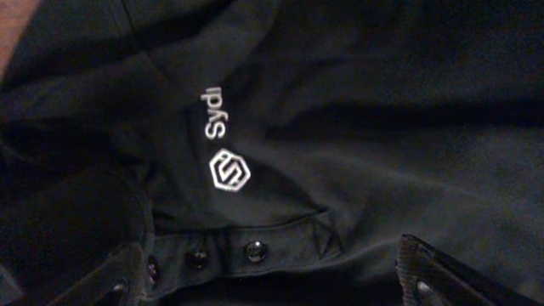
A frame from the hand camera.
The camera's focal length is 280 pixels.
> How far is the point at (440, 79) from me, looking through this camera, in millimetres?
164 millimetres.
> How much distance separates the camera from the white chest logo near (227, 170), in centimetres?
16.1 centimetres.
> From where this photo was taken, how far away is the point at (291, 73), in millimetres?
156 millimetres.
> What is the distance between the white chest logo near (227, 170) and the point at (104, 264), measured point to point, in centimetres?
9.2 centimetres.
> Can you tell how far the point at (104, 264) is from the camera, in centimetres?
7.3 centimetres.
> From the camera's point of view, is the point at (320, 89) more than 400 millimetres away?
Nope.
